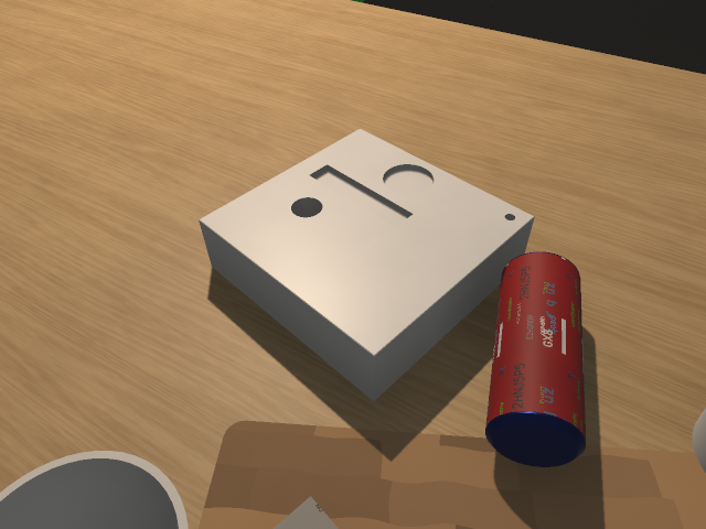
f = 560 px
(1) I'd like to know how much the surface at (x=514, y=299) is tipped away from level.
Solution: Approximately 46°
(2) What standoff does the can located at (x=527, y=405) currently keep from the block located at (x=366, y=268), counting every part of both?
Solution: Approximately 0.2 inches
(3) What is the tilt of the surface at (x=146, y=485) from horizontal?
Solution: Approximately 68°
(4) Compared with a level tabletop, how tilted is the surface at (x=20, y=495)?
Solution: Approximately 72°
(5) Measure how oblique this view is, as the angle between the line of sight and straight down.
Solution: Approximately 45°
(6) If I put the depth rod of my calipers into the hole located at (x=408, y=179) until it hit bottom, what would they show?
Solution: Approximately 0.2 inches
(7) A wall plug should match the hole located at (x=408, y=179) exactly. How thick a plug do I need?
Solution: Approximately 1.6 inches
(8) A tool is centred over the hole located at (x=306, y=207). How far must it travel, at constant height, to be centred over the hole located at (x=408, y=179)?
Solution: Approximately 3.4 inches
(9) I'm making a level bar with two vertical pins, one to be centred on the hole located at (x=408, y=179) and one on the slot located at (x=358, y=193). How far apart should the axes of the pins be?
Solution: Approximately 1.7 inches
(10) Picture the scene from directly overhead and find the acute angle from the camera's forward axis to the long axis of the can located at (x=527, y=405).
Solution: Approximately 16°
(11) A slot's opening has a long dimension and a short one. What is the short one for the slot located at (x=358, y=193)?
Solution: Approximately 0.8 inches
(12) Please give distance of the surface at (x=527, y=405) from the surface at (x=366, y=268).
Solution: Approximately 5.3 inches
